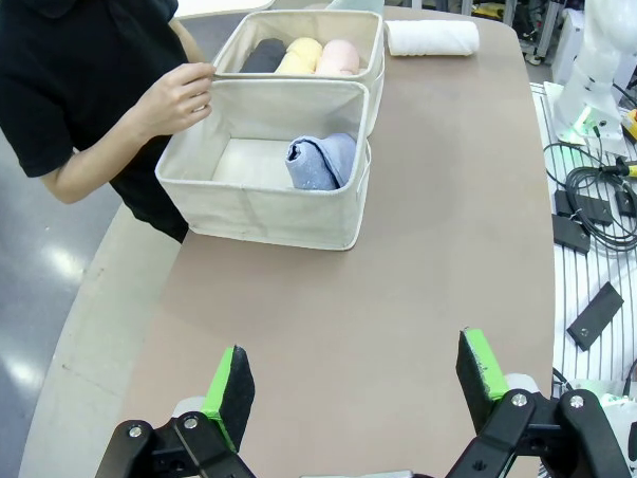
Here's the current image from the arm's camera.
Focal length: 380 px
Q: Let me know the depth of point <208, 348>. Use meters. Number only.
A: 0.518
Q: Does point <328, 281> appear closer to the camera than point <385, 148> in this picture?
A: Yes
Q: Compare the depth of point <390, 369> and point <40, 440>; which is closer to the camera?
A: point <390, 369>
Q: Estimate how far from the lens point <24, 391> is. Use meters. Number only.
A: 1.354
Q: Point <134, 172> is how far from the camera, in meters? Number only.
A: 0.703
